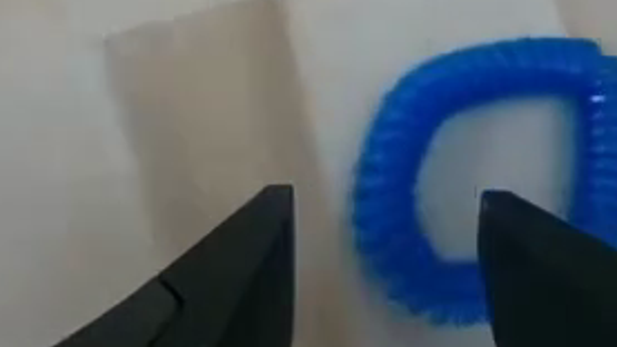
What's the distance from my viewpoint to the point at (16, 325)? 111 millimeters
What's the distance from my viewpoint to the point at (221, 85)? 120 millimeters
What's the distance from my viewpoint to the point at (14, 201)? 112 millimeters
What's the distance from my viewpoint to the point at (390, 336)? 121 millimeters
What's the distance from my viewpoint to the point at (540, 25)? 133 millimeters
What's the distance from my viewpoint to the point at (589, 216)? 125 millimeters
